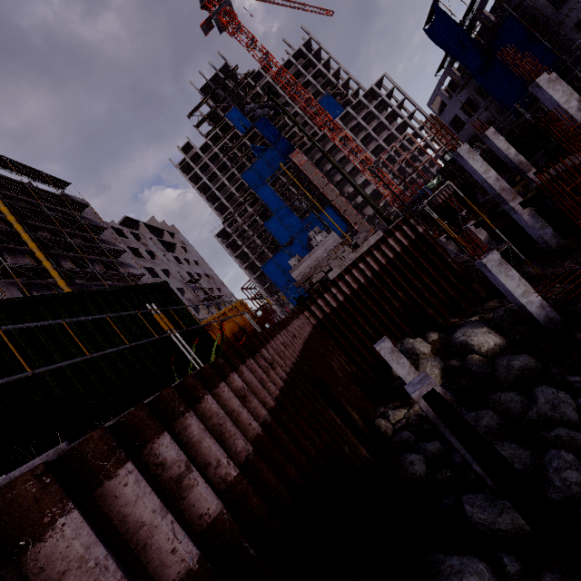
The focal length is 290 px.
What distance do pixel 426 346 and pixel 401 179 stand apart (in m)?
66.2

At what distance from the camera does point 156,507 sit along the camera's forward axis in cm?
221

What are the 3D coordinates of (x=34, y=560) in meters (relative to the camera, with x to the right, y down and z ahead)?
(-1.40, 1.48, 1.59)

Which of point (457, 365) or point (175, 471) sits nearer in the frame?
point (175, 471)

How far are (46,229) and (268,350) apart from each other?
3497cm

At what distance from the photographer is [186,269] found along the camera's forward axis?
55.1m

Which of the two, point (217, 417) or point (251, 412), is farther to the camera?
point (251, 412)

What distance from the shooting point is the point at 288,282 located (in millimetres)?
75000

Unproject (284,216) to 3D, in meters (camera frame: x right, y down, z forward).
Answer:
(-1.52, -19.12, 75.06)

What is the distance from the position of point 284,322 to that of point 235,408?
656cm

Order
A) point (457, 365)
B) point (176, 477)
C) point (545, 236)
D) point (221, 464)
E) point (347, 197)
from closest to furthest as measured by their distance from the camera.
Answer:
point (176, 477) < point (221, 464) < point (457, 365) < point (545, 236) < point (347, 197)

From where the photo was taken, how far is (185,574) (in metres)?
2.08

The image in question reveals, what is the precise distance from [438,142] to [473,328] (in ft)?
264

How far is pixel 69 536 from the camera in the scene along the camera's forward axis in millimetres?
1695

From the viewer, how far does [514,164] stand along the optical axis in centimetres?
1969

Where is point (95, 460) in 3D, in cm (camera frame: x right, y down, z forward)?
(-145, 126, 216)

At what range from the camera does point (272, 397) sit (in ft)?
18.1

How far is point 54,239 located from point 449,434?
1354 inches

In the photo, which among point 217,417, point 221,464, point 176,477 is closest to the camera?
point 176,477

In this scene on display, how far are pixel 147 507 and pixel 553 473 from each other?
845 centimetres

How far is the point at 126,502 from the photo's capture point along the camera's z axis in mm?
2125

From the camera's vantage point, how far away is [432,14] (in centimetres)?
3412

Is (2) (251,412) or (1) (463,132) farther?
(1) (463,132)
